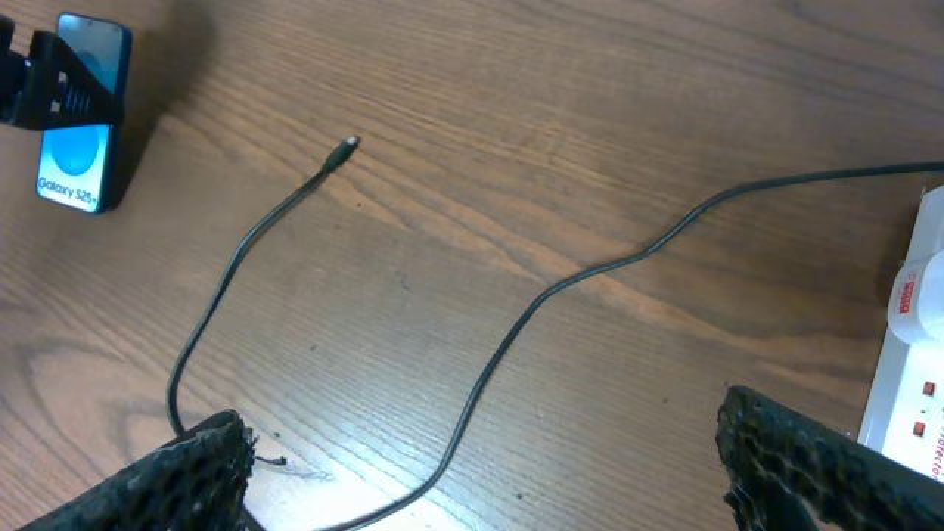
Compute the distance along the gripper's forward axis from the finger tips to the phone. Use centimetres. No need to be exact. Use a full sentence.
Only counting the approach direction, the phone is forward of the fingertip plane by 31 centimeters.
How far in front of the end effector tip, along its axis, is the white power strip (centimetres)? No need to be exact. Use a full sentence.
For the fingertips to be even with the white power strip, the arm must advance 12 centimeters.
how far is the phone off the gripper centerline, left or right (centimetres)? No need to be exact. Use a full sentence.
Seen from the wrist camera, the phone is offset from the fingertips by 32 centimeters left.
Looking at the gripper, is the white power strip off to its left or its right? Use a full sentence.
Relative to my fingers, the white power strip is on my right.
